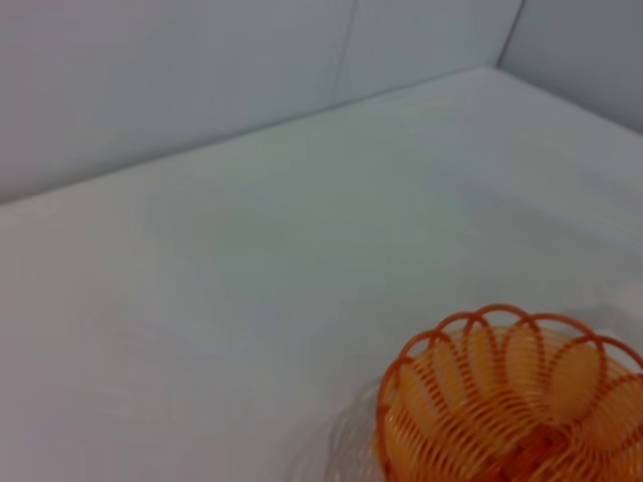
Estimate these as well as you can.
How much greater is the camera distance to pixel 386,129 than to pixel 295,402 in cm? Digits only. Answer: 30.3
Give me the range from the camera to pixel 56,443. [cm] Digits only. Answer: 27.2
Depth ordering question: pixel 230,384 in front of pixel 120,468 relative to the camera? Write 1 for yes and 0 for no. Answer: 0
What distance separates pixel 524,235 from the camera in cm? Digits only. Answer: 51.4
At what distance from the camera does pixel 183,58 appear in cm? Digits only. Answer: 44.4
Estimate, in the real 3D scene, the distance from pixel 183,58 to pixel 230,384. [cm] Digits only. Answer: 24.7
